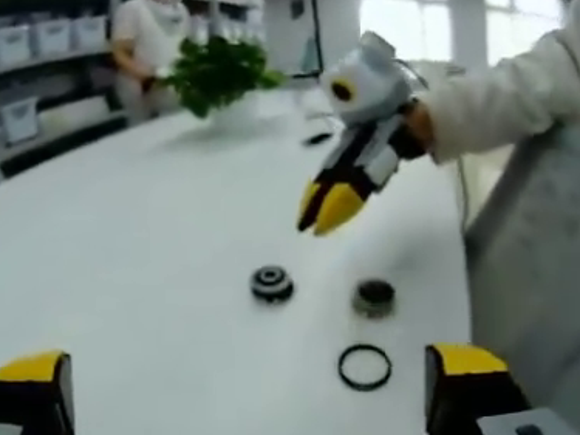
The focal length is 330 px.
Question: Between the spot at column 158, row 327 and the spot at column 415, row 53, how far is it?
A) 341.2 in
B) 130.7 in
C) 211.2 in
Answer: C

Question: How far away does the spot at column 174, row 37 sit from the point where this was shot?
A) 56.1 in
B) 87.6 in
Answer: A

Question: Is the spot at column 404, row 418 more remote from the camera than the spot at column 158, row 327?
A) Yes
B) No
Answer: B

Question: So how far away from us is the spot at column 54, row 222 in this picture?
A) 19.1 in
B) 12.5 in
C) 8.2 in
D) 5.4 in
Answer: A

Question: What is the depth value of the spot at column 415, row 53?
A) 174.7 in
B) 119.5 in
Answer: A

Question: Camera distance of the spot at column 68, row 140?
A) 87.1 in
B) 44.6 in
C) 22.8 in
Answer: A

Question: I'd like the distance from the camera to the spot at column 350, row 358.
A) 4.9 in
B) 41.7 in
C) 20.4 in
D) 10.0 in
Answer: D

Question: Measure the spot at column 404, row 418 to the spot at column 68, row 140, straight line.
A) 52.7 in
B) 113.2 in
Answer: B

